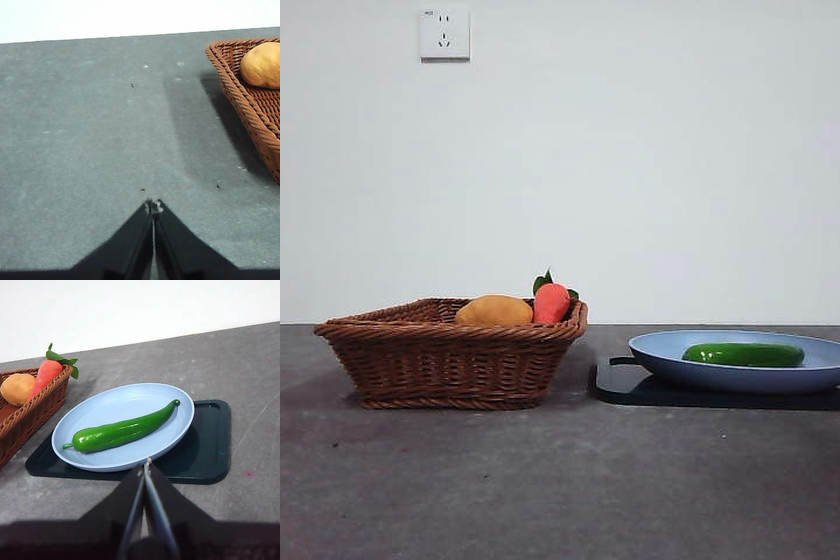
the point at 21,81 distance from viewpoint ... 52.3 centimeters.
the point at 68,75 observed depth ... 53.8 centimeters.
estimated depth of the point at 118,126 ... 39.1 centimeters.
